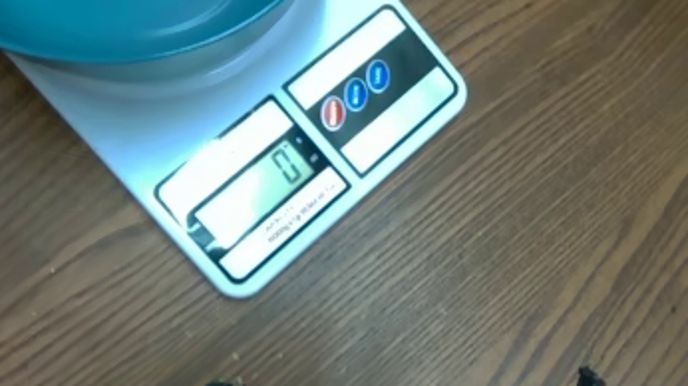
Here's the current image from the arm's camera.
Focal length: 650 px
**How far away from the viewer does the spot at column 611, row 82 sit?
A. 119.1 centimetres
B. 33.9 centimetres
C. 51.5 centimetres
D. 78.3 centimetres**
B

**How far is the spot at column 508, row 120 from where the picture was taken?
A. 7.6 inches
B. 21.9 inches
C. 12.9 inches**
C

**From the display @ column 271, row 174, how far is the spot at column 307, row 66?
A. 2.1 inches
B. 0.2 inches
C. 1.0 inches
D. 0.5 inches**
A

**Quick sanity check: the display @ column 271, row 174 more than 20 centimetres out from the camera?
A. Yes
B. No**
A

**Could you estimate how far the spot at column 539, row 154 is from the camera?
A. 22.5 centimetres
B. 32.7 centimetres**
B

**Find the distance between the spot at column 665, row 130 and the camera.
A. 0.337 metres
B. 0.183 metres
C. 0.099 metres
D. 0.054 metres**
A

